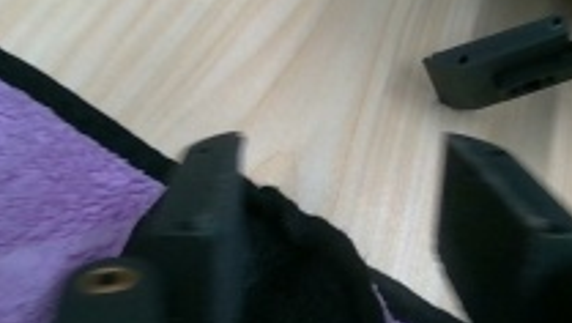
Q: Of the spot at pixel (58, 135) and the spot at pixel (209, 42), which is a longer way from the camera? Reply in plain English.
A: Comparing how far the spot at pixel (58, 135) and the spot at pixel (209, 42) are from the camera, the farther is the spot at pixel (209, 42).
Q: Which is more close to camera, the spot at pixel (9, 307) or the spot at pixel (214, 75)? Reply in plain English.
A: Weighing the spot at pixel (9, 307) against the spot at pixel (214, 75) for camera distance, the nearer is the spot at pixel (9, 307).
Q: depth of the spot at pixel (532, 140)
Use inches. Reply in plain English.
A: Seen from the camera, the spot at pixel (532, 140) lies at a depth of 7.7 inches.
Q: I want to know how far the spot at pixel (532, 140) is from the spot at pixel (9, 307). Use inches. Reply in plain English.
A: The distance separating the spot at pixel (532, 140) and the spot at pixel (9, 307) is roughly 6.3 inches.
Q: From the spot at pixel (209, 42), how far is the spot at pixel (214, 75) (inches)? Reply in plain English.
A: The 3D distance between the spot at pixel (209, 42) and the spot at pixel (214, 75) comes to 0.5 inches.
